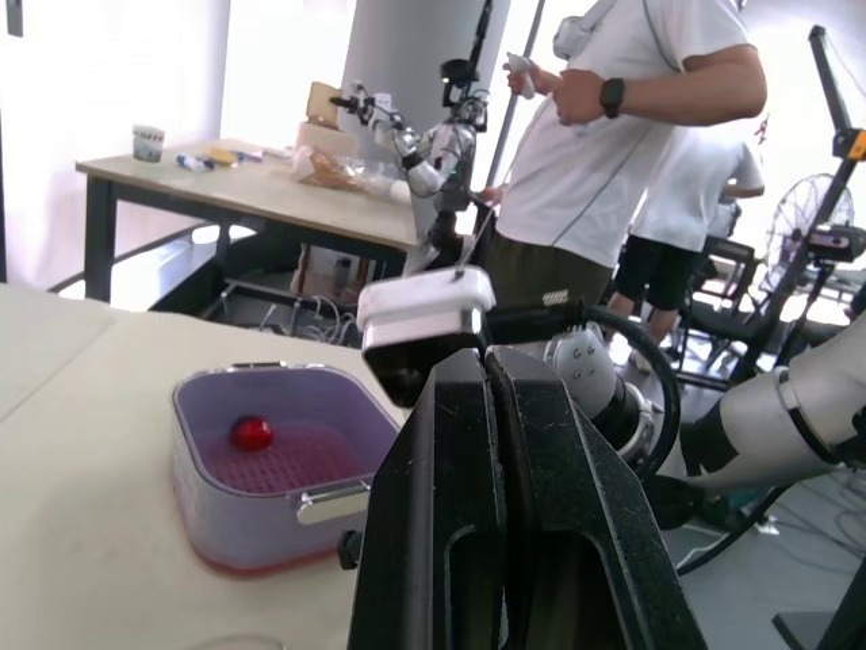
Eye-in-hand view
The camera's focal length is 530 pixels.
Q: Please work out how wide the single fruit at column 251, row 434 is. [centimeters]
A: I'd put it at 3.1 centimeters.
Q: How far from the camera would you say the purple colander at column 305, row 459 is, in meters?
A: 0.415 meters from the camera.
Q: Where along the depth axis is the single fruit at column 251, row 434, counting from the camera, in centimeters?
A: Its depth is about 41.1 centimeters.
